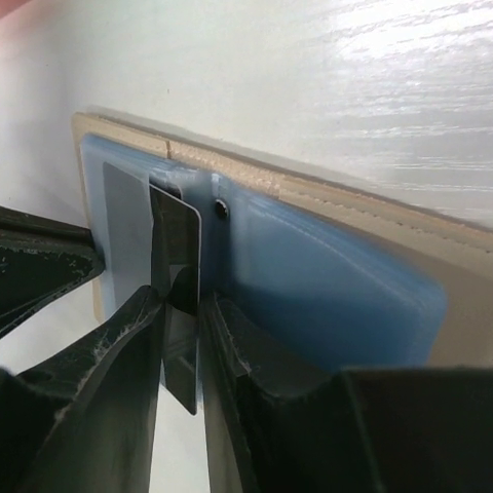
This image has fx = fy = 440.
Q: How far would the fingers have to move in a straight line to touch the dark credit card at (176, 236)? Roughly is fine. Reply in plain English.
A: Straight-line range from the fingertips to the dark credit card at (176, 236): 2 cm.
